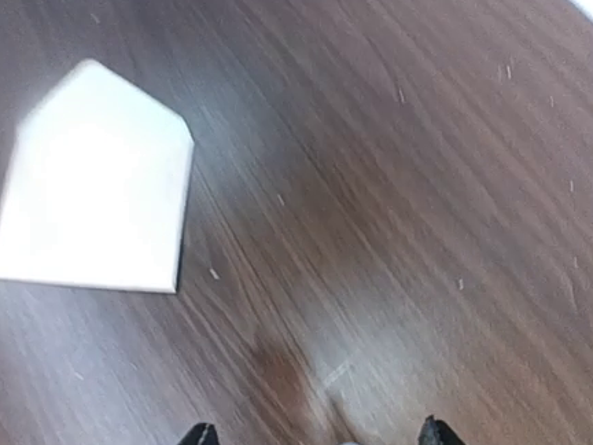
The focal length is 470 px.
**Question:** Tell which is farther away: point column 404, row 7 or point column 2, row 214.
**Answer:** point column 404, row 7

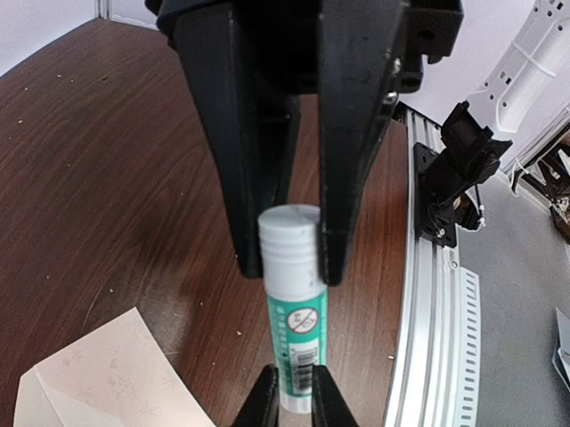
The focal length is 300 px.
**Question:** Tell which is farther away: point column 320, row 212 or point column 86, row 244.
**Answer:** point column 86, row 244

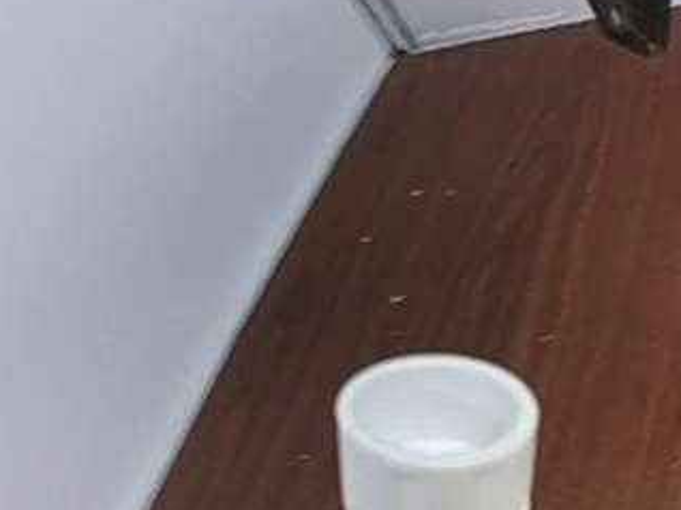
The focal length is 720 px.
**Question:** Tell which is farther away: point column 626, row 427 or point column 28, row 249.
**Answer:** point column 28, row 249

